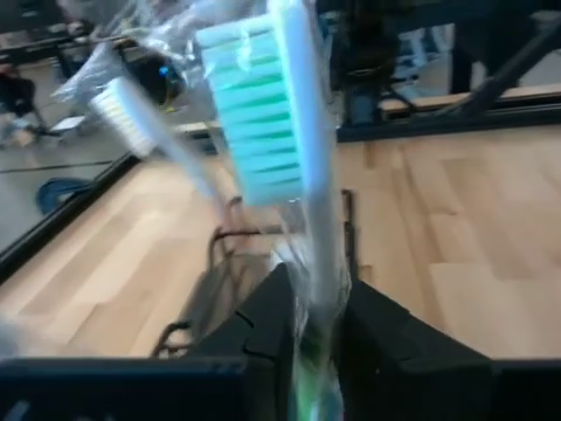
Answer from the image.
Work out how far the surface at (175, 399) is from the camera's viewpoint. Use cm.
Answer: approximately 4 cm
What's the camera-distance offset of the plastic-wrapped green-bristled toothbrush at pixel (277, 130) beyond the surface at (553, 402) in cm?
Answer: approximately 4 cm
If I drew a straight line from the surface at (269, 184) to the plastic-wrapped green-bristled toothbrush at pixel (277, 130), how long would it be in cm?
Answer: approximately 1 cm
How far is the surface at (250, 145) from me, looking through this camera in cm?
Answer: approximately 8 cm
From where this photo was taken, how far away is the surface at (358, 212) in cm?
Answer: approximately 41 cm
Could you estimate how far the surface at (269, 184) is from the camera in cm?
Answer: approximately 8 cm
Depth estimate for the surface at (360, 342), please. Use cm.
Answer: approximately 7 cm
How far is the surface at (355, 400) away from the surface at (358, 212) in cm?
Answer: approximately 34 cm
